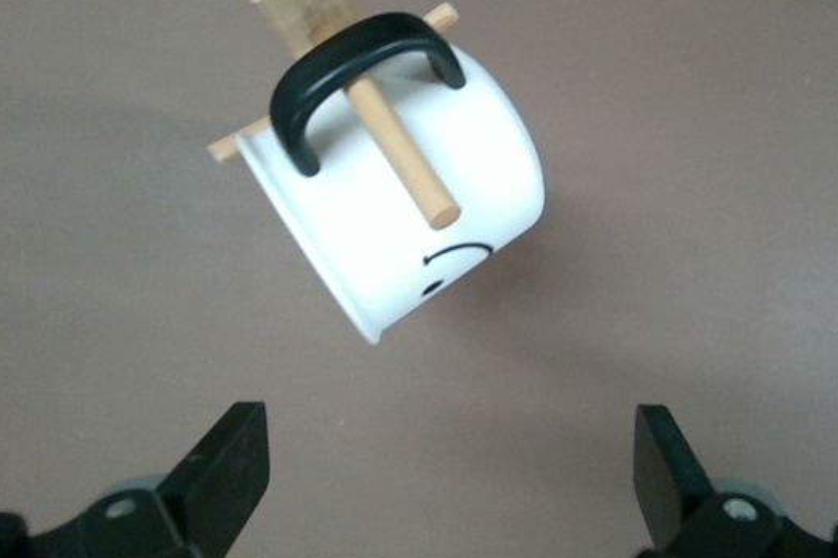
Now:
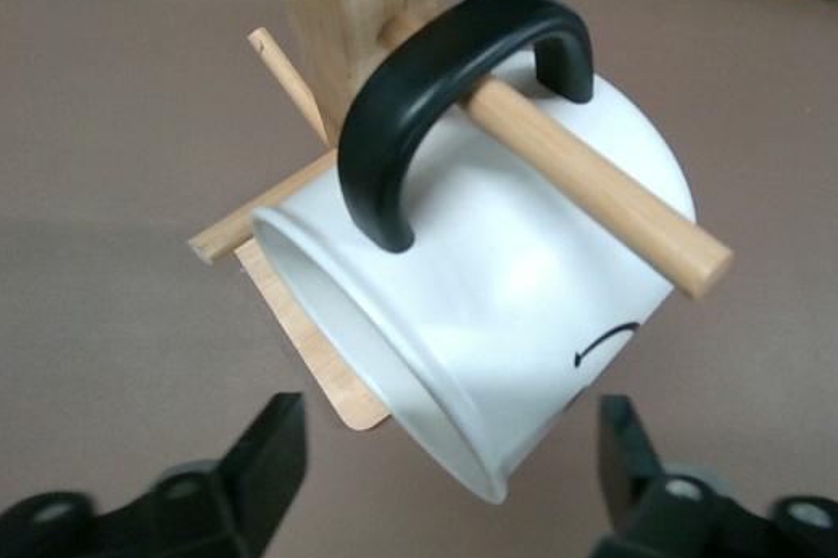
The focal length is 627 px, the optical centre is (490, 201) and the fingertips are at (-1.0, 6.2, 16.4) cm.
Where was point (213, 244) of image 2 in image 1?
[219, 151]
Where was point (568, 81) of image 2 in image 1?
[443, 74]
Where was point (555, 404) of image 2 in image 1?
[410, 286]
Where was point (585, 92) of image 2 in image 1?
[459, 81]
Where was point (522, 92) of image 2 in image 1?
[403, 81]
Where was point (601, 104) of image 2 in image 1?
[471, 90]
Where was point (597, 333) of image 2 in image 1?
[441, 245]
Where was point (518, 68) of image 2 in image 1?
[413, 60]
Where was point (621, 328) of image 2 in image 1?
[468, 245]
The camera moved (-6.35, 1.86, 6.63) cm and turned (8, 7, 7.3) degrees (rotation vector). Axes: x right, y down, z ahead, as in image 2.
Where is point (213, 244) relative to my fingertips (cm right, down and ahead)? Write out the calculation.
Same point in image 1: (219, 151)
Lens distortion: small
Corrected for the turn = (219, 151) rotated by (-8, -7, -7.3) degrees = (123, 280)
Shift in x = 123 - 213 = -90 px
Pixels from centre = 123 - 490 = -367 px
Depth = (focal length × move right - pixels from centre × move ahead) / shift = (627 × (-6.35) - (-367) × 6.63) / (-90) = (-3981.45 - (-2433.21)) / (-90) = -1548.24 / (-90) = 17.2 cm
Right of the camera = (x - centre x) × depth / focal length = (213 - 490) × 17.2 / 627 = -7.6 cm
Down from the camera = (y - centre y) × depth / focal length = (244 - 201) × 17.2 / 627 = 1.2 cm
From the fingertips = (right, down, depth) - fingertips = (-7.6, 1.2, 17.2) - (-1.0, 6.2, 16.4) = (-6.6, -5.0, 0.8) cm
Would the fingertips close on that exact spot? no
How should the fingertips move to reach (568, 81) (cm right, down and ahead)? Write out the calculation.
Same point in image 1: (443, 74)
Lens distortion: small
Corrected for the turn = (443, 74) rotated by (-8, -7, -7.3) degrees = (356, 173)
Shift in x = 356 - 568 = -212 px
Pixels from centre = 356 - 490 = -134 px
Depth = (focal length × move right - pixels from centre × move ahead) / shift = (627 × (-6.35) - (-134) × 6.63) / (-212) = (-3981.45 - (-888.42)) / (-212) = -3093.03 / (-212) = 14.6 cm
Right of the camera = (x - centre x) × depth / focal length = (568 - 490) × 14.6 / 627 = 1.8 cm
Down from the camera = (y - centre y) × depth / focal length = (81 - 201) × 14.6 / 627 = -2.8 cm
From the fingertips = (right, down, depth) - fingertips = (1.8, -2.8, 14.6) - (-1.0, 6.2, 16.4) = (2.8, -9.0, -1.8) cm
Would the fingertips close on that exact spot? no
